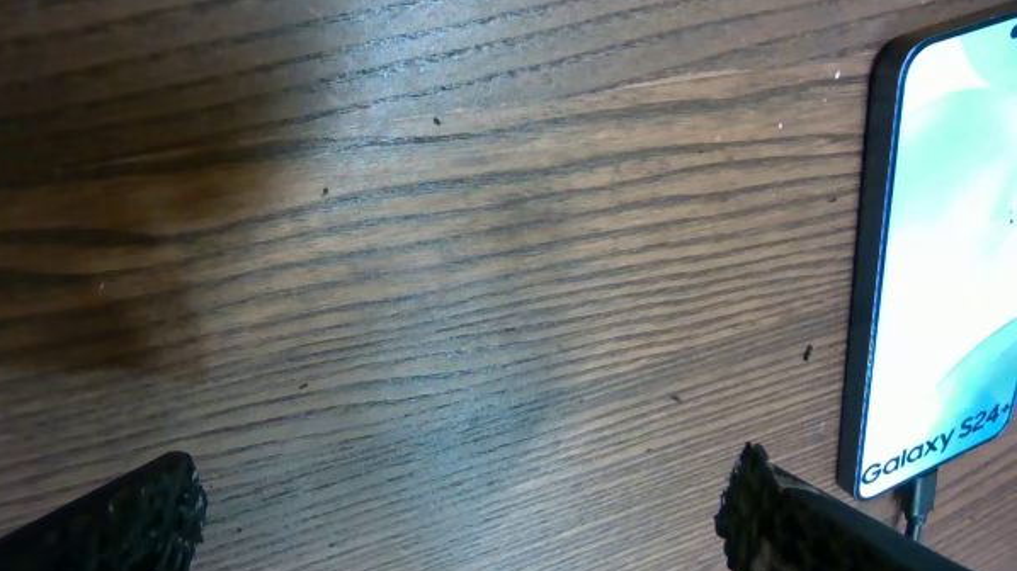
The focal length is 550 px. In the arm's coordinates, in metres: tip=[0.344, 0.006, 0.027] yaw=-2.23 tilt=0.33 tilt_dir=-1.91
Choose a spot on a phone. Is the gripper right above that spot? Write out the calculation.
Phone: pixel (932, 340)
Where the gripper would land: (420, 381)
Gap right in the image ≈ 0.166 m
Gap up in the image ≈ -0.010 m, after correcting for the viewing angle (in raw pixels, the point is above the landing spot)
Image right, in the arm's axes = (cos(yaw), sin(yaw)) = (cos(-2.23), sin(-2.23)) = (-0.612, -0.790)
Image up, in the arm's axes = (-sin(yaw), cos(yaw)) = (0.790, -0.612)
Move = gap right × image right + gap up × image up = 0.166 × (-0.612, -0.790) + (-0.010) × (0.790, -0.612) = (-0.109, -0.125) m
Target = tip + move = (0.344, 0.006) + (-0.109, -0.125) = (0.235, -0.119) m
Distance to move = √((-0.109)² + (-0.125)²) = 0.166 m
Lined up (within 0.02 m)? 0.166 ≥ 0.02, so no
